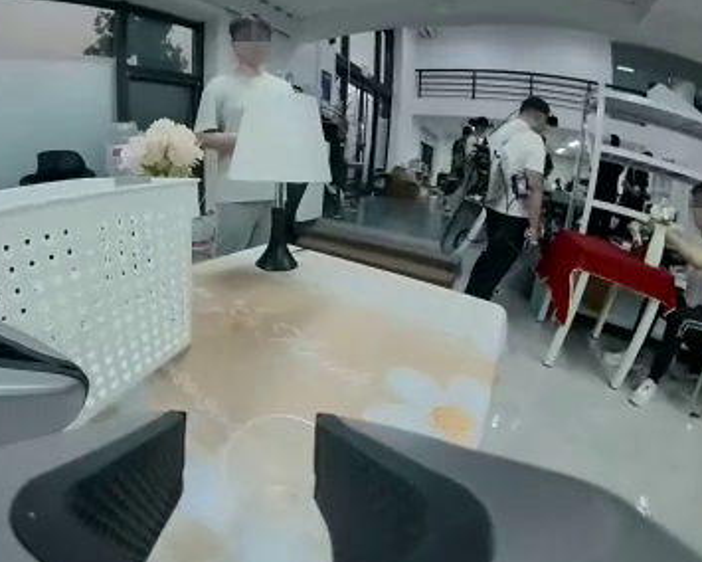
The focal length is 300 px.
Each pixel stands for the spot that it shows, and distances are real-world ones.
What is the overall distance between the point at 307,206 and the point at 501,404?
3.012 m

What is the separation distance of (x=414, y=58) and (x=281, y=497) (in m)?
7.915

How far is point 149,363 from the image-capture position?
0.864ft

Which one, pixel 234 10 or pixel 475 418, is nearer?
pixel 475 418

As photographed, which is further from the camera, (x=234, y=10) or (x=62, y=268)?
(x=234, y=10)

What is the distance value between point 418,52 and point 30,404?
7.956 metres

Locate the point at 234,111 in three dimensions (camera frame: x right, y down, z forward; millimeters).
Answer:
(-490, -779, 1168)

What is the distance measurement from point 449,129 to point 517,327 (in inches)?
215.14

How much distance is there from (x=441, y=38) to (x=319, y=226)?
5.471 metres

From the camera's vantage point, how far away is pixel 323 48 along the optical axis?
3.786 metres

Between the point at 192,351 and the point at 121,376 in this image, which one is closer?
the point at 121,376

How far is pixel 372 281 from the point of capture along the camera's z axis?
0.640 metres

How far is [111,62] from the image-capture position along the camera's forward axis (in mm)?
1670

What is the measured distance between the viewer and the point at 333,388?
0.328 metres

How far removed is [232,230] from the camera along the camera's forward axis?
1.378 m

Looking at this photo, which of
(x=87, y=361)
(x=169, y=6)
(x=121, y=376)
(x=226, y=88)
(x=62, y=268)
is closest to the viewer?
(x=62, y=268)

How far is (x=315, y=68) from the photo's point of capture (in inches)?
146.59

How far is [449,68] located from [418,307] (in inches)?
284.60

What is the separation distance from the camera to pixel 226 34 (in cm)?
231.9

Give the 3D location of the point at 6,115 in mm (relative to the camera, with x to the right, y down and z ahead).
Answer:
(-2403, -1264, 1051)

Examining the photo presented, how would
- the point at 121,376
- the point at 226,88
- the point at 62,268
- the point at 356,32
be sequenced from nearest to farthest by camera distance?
the point at 62,268 < the point at 121,376 < the point at 226,88 < the point at 356,32

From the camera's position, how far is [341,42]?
4529mm

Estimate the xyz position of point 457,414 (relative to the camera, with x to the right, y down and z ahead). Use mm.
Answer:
(122, 143, 324)
